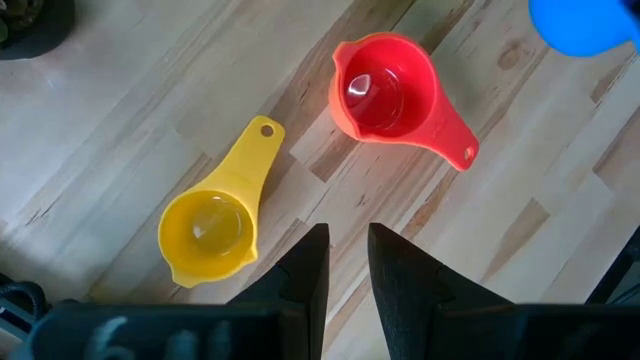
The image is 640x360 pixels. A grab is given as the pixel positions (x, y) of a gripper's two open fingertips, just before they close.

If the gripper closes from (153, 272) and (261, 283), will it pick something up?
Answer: No

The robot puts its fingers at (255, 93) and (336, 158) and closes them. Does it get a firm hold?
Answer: No

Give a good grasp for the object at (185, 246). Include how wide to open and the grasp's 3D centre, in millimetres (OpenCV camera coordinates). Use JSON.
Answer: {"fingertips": [[164, 189], [272, 207]], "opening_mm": 89, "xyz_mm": [-86, 14, 273]}

